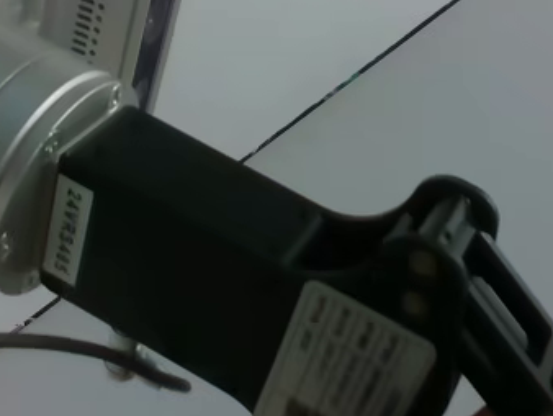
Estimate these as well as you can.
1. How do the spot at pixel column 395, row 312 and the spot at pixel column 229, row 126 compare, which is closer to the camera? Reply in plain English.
The spot at pixel column 395, row 312 is closer.
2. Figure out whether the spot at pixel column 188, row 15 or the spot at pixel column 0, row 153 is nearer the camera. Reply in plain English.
the spot at pixel column 0, row 153
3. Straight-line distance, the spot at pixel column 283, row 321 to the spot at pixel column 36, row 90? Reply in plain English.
About 0.065 m, straight-line.
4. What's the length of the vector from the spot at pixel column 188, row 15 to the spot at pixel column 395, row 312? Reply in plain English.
I'd say 0.687 m.
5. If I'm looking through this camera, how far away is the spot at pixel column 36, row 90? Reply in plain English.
0.189 m from the camera.
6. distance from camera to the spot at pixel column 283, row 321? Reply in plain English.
The depth is 0.192 m.
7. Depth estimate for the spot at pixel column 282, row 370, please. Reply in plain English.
About 0.198 m.
